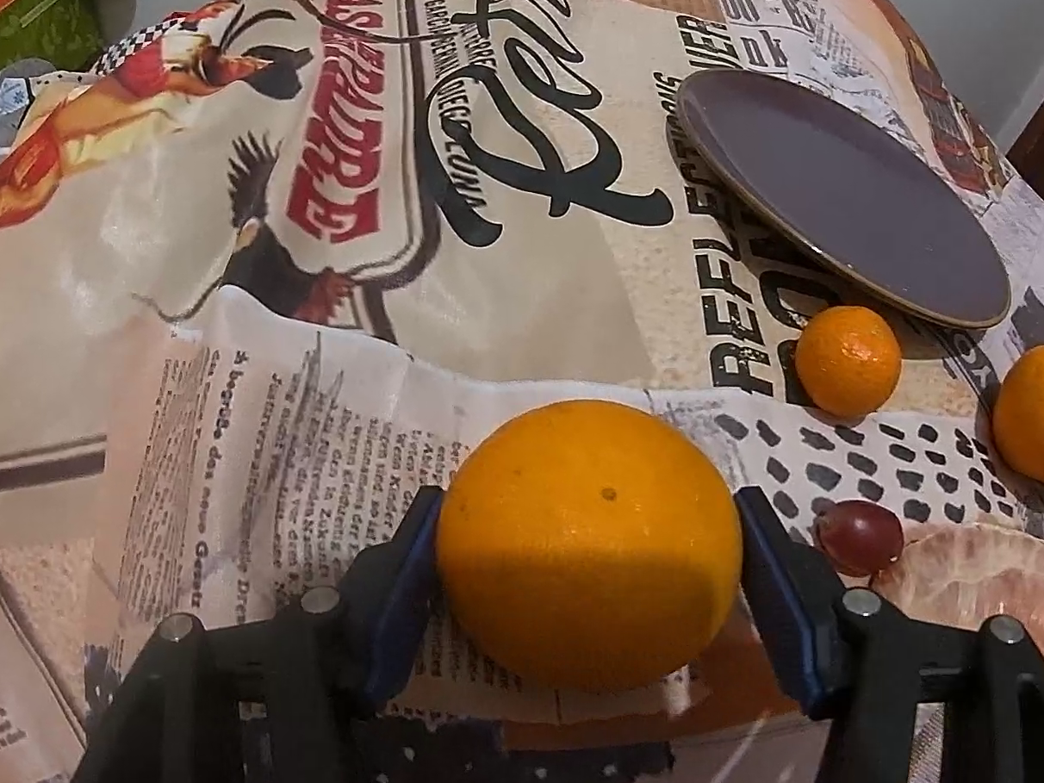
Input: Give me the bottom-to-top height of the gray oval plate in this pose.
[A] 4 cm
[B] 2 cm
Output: B
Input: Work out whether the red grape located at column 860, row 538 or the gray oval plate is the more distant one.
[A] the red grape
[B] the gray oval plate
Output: B
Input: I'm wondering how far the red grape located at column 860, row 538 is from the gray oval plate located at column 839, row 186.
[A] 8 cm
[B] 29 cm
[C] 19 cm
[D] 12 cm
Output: C
